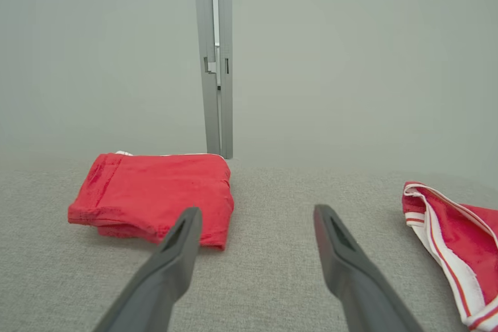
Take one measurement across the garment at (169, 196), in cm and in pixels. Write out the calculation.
True size ~ 15.7 cm
Endpoints: (81, 187), (233, 203)
Size in pixels = sqrt((233 - 81)**2 + (203 - 187)**2) = 153 px
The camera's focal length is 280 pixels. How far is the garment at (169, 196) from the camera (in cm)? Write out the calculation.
Depth = focal length * true size / size in pixels = 280 * 15.7 / 153 = 28.7 cm
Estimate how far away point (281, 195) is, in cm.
37.6
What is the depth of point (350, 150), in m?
0.761
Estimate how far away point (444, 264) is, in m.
0.250
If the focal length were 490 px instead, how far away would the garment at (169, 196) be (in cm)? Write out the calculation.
Depth = focal length * true size / size in pixels = 490 * 15.7 / 153 = 50.3 cm
